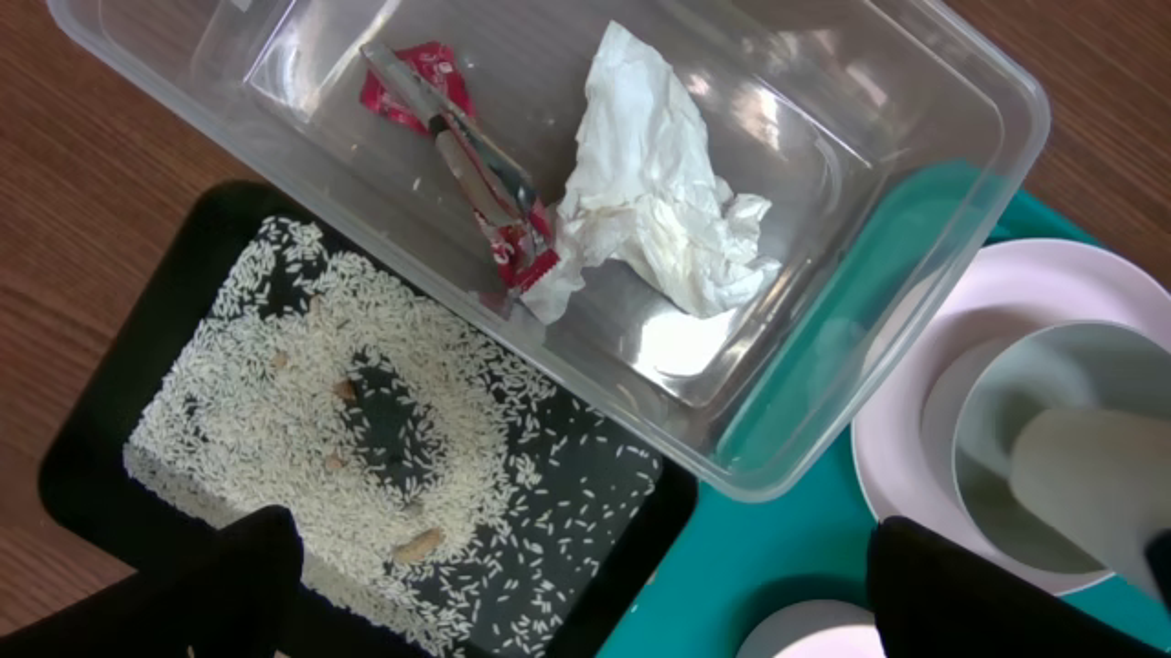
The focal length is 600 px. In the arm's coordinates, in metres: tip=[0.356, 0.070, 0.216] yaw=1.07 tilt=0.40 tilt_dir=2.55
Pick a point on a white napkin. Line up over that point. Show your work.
White napkin: pixel (652, 212)
Going straight down, the gripper lands at: (572, 404)
Gap right in the image ≈ 0.036 m
Gap up in the image ≈ 0.077 m
Image right, in the arm's axes = (cos(yaw), sin(yaw)) = (cos(1.07), sin(1.07)) = (0.480, 0.877)
Image up, in the arm's axes = (-sin(yaw), cos(yaw)) = (-0.877, 0.480)
Move = gap right × image right + gap up × image up = 0.036 × (0.480, 0.877) + 0.077 × (-0.877, 0.480) = (-0.050, 0.069) m
New position = tip + move = (0.356, 0.070) + (-0.050, 0.069) = (0.306, 0.139) m
Distance to move = √((-0.050)² + 0.069²) = 0.085 m
Lined up before moving (within 0.02 m)? 0.085 ≥ 0.02, so no
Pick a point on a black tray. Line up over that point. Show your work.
Black tray: pixel (99, 503)
Going straight down, the gripper lands at: (572, 404)
Gap right in the image ≈ -0.247 m
Gap up in the image ≈ -0.073 m
Image right, in the arm's axes = (cos(yaw), sin(yaw)) = (cos(1.07), sin(1.07)) = (0.480, 0.877)
Image up, in the arm's axes = (-sin(yaw), cos(yaw)) = (-0.877, 0.480)
Move = gap right × image right + gap up × image up = -0.247 × (0.480, 0.877) + (-0.073) × (-0.877, 0.480) = (-0.055, -0.252) m
New position = tip + move = (0.356, 0.070) + (-0.055, -0.252) = (0.301, -0.182) m
Distance to move = √((-0.055)² + (-0.252)²) = 0.258 m
Lined up before moving (within 0.02 m)? 0.258 ≥ 0.02, so no
